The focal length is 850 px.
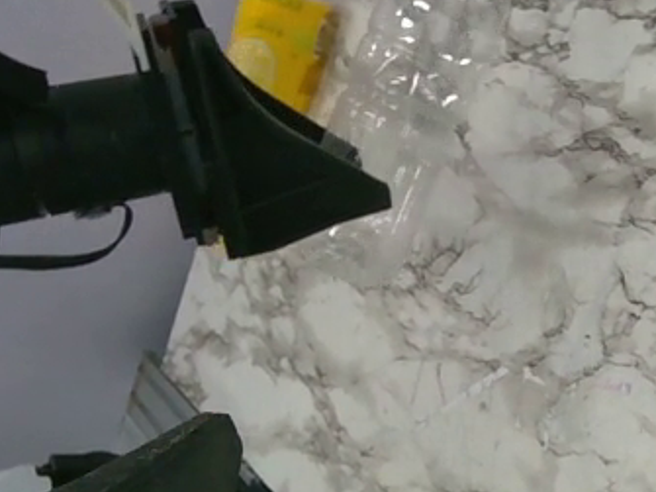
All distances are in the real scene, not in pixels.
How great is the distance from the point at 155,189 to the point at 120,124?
0.034m

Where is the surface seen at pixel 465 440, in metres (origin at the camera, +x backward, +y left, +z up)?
(-0.479, -0.078, -0.111)

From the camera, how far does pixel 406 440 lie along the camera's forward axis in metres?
0.526

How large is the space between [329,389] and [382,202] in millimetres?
219

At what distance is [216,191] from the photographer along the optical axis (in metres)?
0.392

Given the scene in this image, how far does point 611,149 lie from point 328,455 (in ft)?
0.976

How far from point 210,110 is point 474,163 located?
203mm

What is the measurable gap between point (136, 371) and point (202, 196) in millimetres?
561

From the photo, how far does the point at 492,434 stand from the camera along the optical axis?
46.0cm

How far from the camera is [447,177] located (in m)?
0.548

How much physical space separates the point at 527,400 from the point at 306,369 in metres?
0.237

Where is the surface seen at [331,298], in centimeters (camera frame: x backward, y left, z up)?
(-63.9, -0.5, -3.9)

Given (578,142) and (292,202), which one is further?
(578,142)

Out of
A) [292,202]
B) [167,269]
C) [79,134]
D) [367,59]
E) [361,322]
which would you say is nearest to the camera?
[79,134]

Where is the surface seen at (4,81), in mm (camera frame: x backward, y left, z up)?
(-379, 124, 64)

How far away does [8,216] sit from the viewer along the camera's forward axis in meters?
0.399

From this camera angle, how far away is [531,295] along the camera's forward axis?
460 mm

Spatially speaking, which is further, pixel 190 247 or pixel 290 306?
pixel 190 247

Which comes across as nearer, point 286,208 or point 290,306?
point 286,208

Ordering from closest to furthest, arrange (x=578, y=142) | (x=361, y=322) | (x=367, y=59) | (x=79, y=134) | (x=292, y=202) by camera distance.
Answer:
(x=79, y=134), (x=292, y=202), (x=578, y=142), (x=361, y=322), (x=367, y=59)

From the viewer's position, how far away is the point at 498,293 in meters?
0.482

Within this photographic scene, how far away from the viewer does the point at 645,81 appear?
422 millimetres

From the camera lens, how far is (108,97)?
390mm
